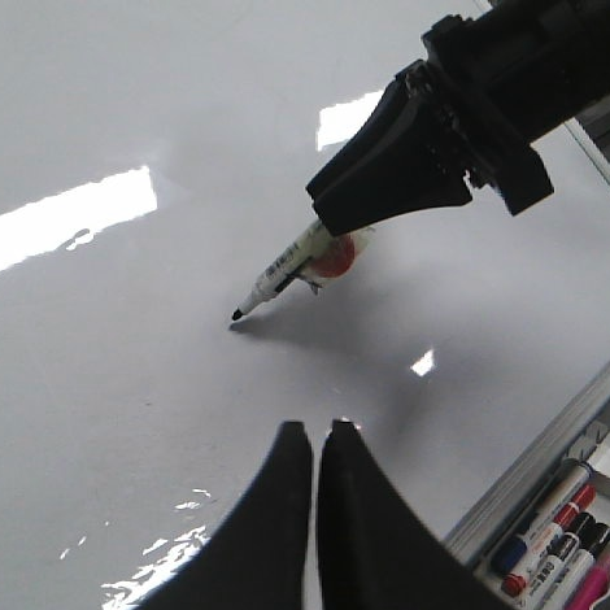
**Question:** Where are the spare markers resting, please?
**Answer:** In the tray beside the whiteboard.

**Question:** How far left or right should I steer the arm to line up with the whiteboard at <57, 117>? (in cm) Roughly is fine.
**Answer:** left by 14 cm

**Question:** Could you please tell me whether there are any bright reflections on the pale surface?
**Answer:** Yes, several bright glare spots.

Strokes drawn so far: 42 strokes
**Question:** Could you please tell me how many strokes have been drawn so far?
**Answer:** 42 strokes

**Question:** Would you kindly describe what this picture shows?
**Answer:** A black robotic gripper holds a marker with its dark tip close to a glossy whiteboard, while more markers lie in a tray at the lower right.

